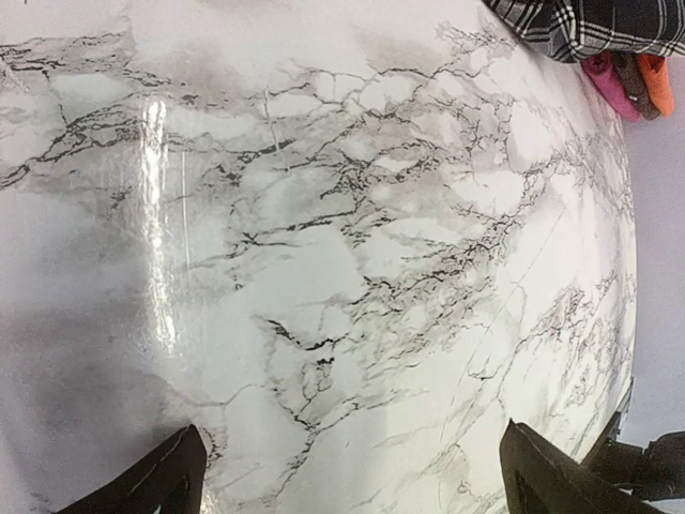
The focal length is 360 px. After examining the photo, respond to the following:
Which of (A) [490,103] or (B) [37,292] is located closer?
(B) [37,292]

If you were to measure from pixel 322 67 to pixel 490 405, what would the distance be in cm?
19.0

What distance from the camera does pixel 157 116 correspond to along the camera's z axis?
0.090 metres

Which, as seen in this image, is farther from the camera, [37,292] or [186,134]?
[186,134]

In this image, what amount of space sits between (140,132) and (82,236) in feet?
0.110

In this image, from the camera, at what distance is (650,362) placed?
0.470m

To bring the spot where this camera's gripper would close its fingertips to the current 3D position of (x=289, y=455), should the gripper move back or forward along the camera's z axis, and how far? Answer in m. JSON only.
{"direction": "forward", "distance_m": 0.021}

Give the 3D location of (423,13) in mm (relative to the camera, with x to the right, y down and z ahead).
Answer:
(39, -131, 155)

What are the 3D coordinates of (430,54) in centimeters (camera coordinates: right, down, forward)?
(4.1, -10.5, 15.7)

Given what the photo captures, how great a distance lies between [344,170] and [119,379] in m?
0.101

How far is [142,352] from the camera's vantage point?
0.088 meters

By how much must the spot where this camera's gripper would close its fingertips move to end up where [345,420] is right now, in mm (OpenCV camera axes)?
(-3, 6, 35)

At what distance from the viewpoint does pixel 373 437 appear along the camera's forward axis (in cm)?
13.5

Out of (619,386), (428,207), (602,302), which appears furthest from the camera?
(619,386)

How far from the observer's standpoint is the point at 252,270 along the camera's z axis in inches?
4.25

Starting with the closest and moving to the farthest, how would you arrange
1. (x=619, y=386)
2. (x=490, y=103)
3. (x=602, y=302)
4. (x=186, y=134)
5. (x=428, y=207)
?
(x=186, y=134), (x=428, y=207), (x=490, y=103), (x=602, y=302), (x=619, y=386)

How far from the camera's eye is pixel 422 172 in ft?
0.495

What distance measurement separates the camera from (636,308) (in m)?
0.452

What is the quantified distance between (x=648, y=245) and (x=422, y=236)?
535 mm

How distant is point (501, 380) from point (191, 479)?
172mm

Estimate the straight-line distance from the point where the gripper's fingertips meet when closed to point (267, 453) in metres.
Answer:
0.035

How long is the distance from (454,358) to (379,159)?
9.8cm

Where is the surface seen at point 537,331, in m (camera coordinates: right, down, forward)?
(0.126, 0.045, 0.217)

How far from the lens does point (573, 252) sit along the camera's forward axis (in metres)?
0.256

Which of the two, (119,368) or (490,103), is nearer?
(119,368)

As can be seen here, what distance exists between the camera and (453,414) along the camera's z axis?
16.5 centimetres

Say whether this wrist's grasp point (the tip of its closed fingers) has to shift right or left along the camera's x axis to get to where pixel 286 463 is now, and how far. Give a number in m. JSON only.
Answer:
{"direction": "left", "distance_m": 0.023}
